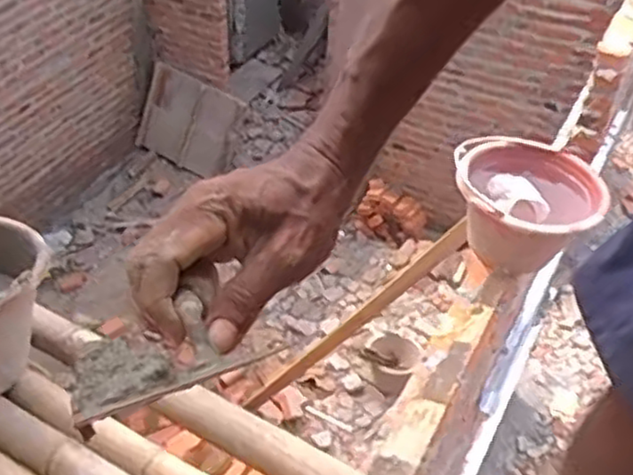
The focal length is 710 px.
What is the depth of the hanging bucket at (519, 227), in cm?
128.9
